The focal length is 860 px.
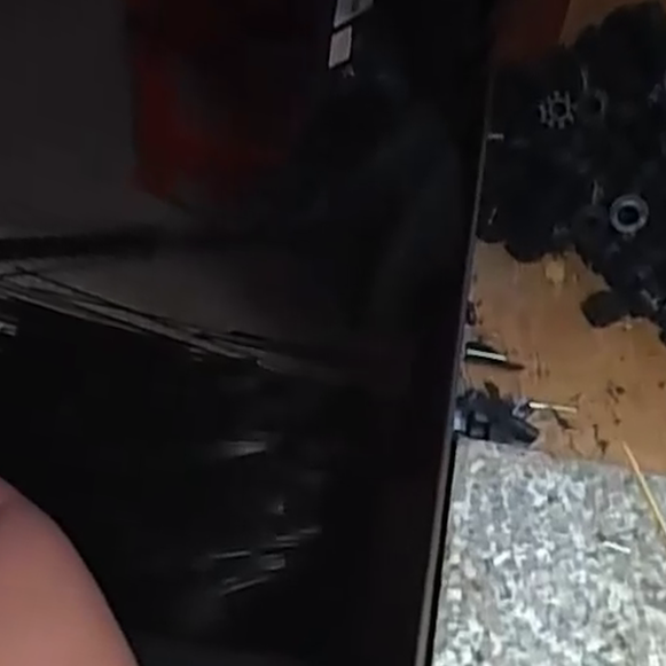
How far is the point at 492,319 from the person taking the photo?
41.5cm

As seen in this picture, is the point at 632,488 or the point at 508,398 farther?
the point at 508,398

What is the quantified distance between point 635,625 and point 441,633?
7.1 centimetres

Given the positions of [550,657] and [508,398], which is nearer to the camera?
[550,657]

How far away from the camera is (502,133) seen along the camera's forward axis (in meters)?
0.463

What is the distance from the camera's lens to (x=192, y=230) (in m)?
1.441

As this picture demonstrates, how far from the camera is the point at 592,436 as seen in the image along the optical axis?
38.9 cm

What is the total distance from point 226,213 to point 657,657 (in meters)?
1.199

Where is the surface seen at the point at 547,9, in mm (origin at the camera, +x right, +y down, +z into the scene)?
(104, -157, 405)

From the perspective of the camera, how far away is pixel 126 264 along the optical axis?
4.712ft

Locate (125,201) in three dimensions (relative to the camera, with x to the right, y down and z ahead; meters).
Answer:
(-0.362, -0.231, 1.499)

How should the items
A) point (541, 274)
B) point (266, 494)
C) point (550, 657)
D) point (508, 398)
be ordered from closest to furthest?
point (550, 657) → point (508, 398) → point (541, 274) → point (266, 494)

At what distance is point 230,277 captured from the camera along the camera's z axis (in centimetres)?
138.7

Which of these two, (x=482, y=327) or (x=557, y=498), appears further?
(x=482, y=327)

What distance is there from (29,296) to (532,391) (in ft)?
3.791

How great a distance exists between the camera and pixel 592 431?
0.389m

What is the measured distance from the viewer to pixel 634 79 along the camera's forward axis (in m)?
0.437

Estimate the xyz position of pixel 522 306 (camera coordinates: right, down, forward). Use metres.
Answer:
(0.094, -0.013, 0.424)

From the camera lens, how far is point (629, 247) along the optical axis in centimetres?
42.8

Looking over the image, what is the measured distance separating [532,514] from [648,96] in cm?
22.8

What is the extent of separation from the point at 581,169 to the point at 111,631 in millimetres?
309

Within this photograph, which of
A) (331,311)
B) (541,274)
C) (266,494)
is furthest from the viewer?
(331,311)

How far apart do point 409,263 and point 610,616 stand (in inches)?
33.62
